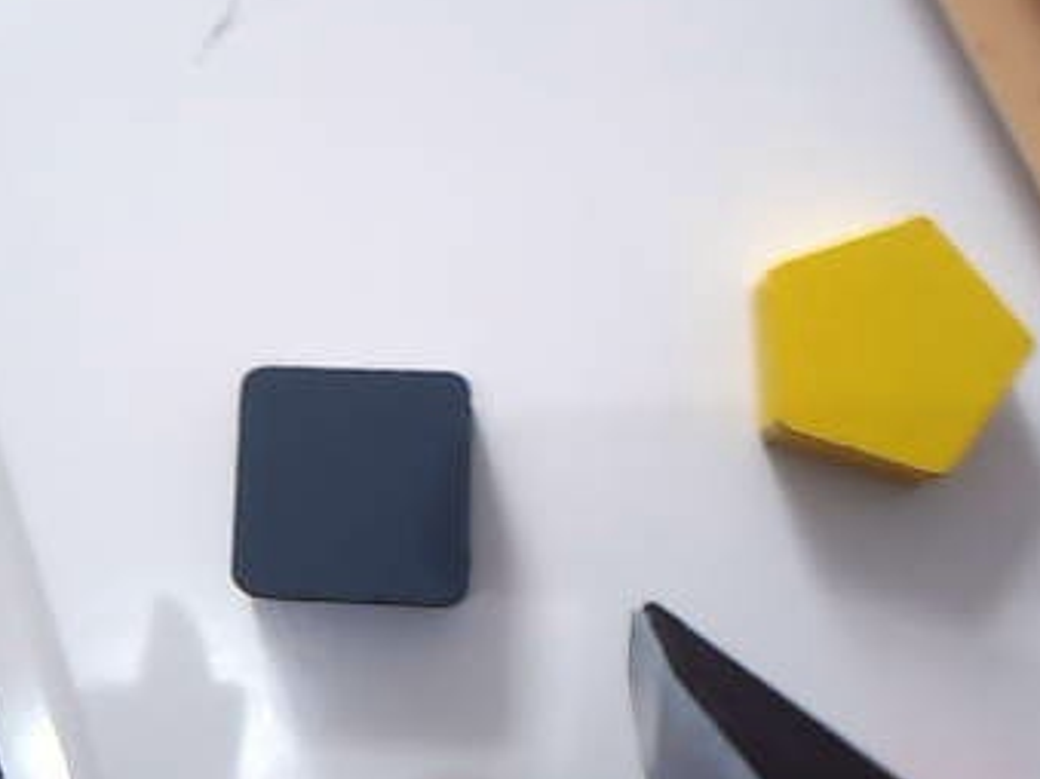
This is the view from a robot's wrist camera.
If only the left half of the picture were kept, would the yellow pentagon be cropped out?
yes
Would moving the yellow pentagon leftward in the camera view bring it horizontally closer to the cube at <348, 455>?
yes
